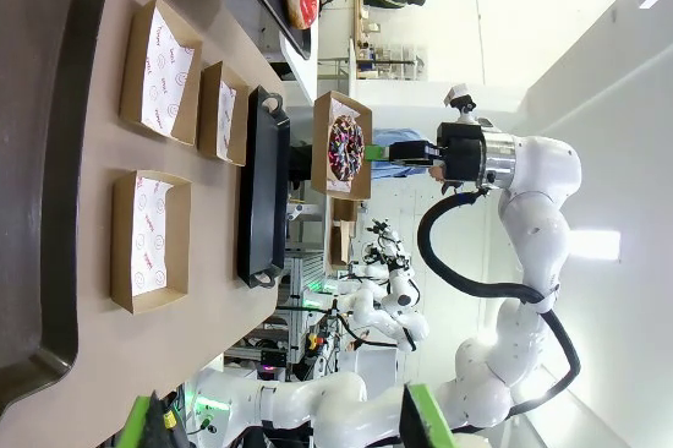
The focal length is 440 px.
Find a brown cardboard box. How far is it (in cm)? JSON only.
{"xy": [178, 196], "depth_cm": 53.7}
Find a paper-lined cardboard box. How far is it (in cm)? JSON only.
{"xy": [159, 98], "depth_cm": 49.2}
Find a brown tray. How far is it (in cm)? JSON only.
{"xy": [4, 25], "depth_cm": 24.5}
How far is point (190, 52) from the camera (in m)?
0.525
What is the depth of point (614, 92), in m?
2.408
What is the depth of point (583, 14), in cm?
362.2
